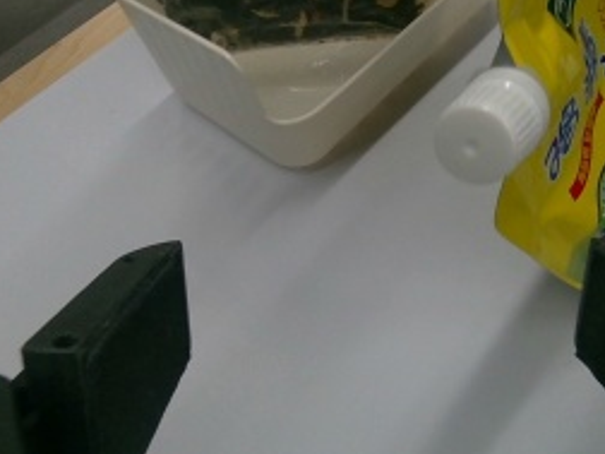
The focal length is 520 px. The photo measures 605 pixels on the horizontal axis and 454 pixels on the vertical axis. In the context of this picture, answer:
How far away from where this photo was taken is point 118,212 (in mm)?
320

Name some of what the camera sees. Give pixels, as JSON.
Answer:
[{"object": "white cap", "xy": [488, 123]}]

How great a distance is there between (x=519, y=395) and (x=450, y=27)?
0.230m

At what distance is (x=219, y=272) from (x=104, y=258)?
71mm

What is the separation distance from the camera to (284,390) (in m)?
0.248

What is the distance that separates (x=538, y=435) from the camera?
0.719 ft

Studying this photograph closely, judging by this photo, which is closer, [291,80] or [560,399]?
[560,399]

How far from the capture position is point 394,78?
1.041 feet

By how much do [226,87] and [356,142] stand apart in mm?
90

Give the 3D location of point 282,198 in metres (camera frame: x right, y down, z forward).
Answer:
(-0.012, -0.017, 0.307)

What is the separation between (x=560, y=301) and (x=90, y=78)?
13.69 inches

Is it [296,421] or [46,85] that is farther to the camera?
[46,85]

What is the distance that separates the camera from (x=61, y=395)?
0.064m

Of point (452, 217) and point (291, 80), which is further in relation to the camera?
point (291, 80)

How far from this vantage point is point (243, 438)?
0.784 ft

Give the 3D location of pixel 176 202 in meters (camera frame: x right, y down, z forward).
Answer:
(-0.075, -0.014, 0.317)

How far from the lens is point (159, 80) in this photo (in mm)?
377

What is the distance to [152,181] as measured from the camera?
0.329 metres
